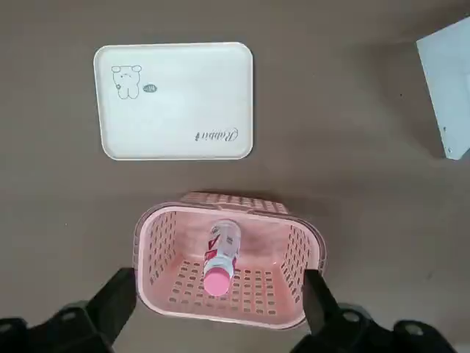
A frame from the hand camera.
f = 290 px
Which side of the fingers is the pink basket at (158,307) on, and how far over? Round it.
Left: 13cm.
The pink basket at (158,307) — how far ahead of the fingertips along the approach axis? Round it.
About 30cm.
